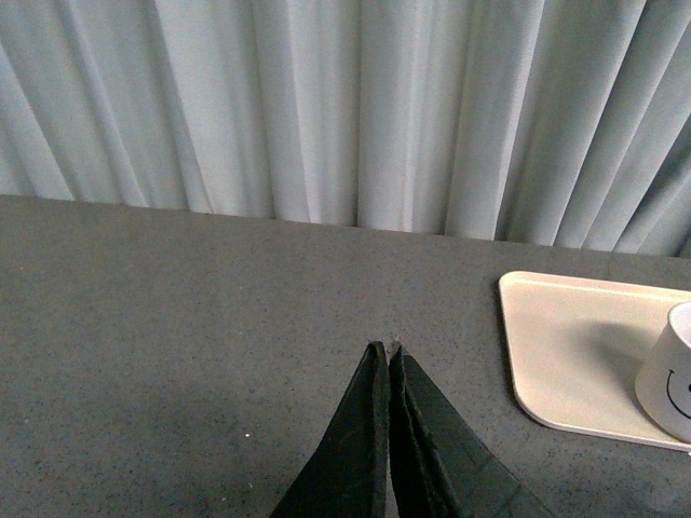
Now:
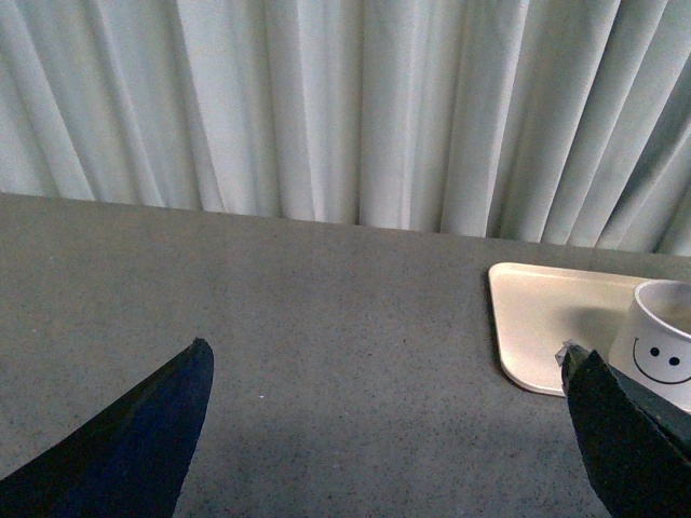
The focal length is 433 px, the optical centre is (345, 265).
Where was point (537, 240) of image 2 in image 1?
[550, 243]
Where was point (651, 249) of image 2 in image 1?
[674, 252]
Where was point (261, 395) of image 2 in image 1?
[247, 433]
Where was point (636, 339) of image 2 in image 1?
[671, 371]
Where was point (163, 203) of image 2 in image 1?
[147, 203]
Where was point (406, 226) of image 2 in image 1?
[408, 227]
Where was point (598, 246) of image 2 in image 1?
[617, 250]
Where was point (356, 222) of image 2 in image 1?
[354, 224]
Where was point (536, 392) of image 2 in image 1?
[554, 428]
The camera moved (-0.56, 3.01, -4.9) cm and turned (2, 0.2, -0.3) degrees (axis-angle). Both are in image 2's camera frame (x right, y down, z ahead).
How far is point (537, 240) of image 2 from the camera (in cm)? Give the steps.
Match in image 1: (550, 243)
Lens distortion: small
With the camera's turn undone = (550, 243) rotated by (-2, -0.2, 0.3) degrees = (548, 259)
Disparity in y = 259 − 240 = 19 px
Pixels from centre = 259 − 265 = -6 px
Depth = (focal length × move down − pixels from centre × move ahead) / disparity = (433 × 3.01 − (-6) × (-4.9)) / 19 = (1303.33 − 29.4) / 19 = 1273.93 / 19 = 67.0 cm
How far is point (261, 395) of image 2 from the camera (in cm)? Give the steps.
Match in image 1: (247, 433)
Lens distortion: small
With the camera's turn undone = (247, 433) rotated by (-2, -0.2, 0.3) degrees = (243, 450)
Disparity in y = 450 − 395 = 55 px
Pixels from centre = 450 − 265 = 185 px
Depth = (focal length × move down − pixels from centre × move ahead) / disparity = (433 × 3.01 − 185 × (-4.9)) / 55 = (1303.33 − (-906.5)) / 55 = 2209.83 / 55 = 40.2 cm
